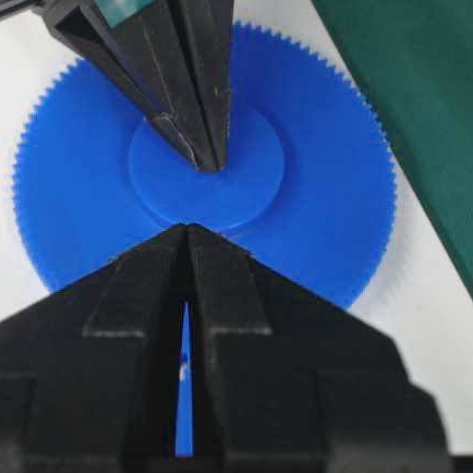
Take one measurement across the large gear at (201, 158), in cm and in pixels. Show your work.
True size ≈ 15.5 cm
Endpoints: (19, 148), (393, 170)
Apparent size = sqrt((393 - 19)^2 + (170 - 148)^2) = 375 px
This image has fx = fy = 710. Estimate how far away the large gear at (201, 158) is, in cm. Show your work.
Depth = focal length * true size / apparent size = 710 * 15.5 / 375 = 29.3 cm
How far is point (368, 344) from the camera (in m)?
0.086
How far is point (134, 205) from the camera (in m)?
0.289
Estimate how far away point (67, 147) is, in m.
0.295
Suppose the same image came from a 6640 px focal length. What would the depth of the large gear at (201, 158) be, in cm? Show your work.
Depth = focal length * true size / apparent size = 6640 * 15.5 / 375 = 274.5 cm
